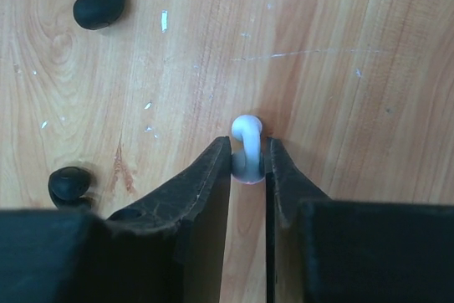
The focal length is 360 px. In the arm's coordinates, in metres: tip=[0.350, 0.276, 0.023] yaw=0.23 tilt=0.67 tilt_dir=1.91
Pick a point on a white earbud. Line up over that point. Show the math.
White earbud: at (246, 131)
Going straight down, the gripper lands at: (243, 148)
Gap right in the image ≈ 0.000 m
Gap up in the image ≈ 0.006 m
Image right, in the arm's axes = (cos(yaw), sin(yaw)) = (cos(0.23), sin(0.23)) = (0.974, 0.228)
Image up, in the arm's axes = (-sin(yaw), cos(yaw)) = (-0.228, 0.974)
Move = gap right · image right + gap up · image up = 0.000 · (0.974, 0.228) + 0.006 · (-0.228, 0.974) = (-0.001, 0.006) m
Target = tip + move = (0.350, 0.276) + (-0.001, 0.006) = (0.349, 0.282) m
Length of the move = √((-0.001)² + 0.006²) = 0.006 m
Lined up to begin with (within 0.02 m)? 0.006 < 0.02, so yes
